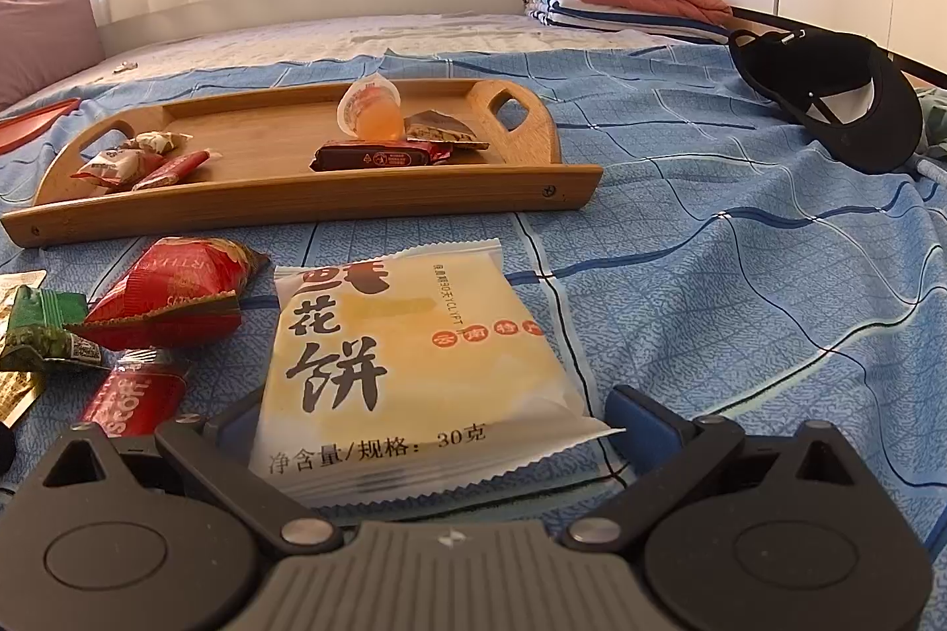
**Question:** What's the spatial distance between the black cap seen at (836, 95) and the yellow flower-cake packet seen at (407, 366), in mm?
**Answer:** 709 mm

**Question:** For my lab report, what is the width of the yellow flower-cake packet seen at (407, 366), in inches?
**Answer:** 3.0 in

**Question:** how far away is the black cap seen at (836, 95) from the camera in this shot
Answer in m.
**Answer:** 0.496 m

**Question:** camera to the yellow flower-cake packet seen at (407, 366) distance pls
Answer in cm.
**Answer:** 12.1 cm

